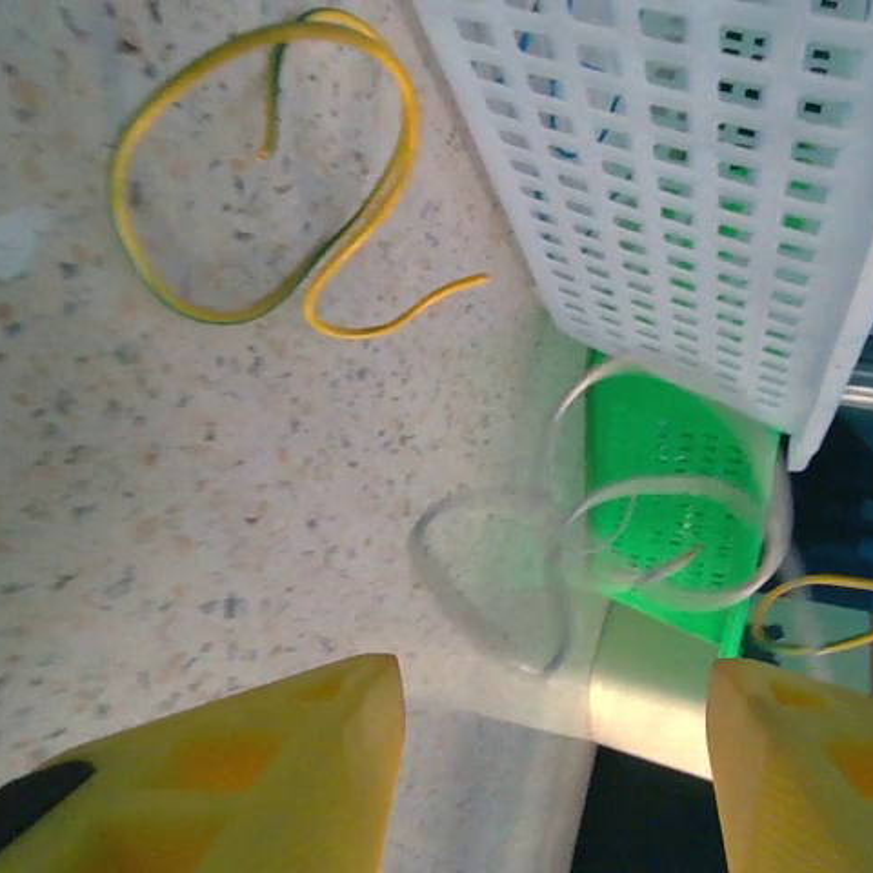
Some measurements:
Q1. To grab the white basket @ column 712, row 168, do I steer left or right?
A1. right

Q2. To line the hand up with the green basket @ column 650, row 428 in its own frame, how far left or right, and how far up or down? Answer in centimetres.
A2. 4.7 cm to the right / 8.5 cm down

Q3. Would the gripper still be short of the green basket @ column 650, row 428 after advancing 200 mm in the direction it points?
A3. yes

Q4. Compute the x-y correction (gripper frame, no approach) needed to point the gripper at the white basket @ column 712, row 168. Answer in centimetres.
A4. 3.1 cm to the right / 5.6 cm up

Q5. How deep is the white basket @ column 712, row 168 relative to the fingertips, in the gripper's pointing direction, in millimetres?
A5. 83 mm

